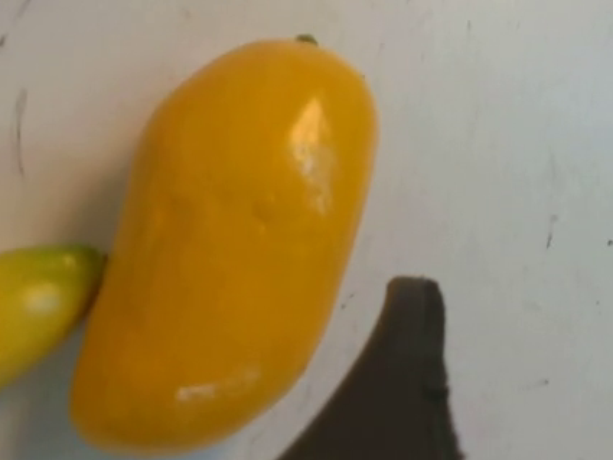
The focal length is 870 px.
[request] How far off is the fruit at (x=248, y=185) from whoever took this picture in millimetres?
[reply] In camera coordinates, the fruit at (x=248, y=185) has a depth of 214 millimetres.
[request] teleop here, will the fruit at (x=248, y=185) fit between the pads at 100 millimetres open?
[reply] yes
[request] Roughly how long would you say the fruit at (x=248, y=185) is in millimetres?
[reply] Tip to tip, the fruit at (x=248, y=185) measures about 111 millimetres.
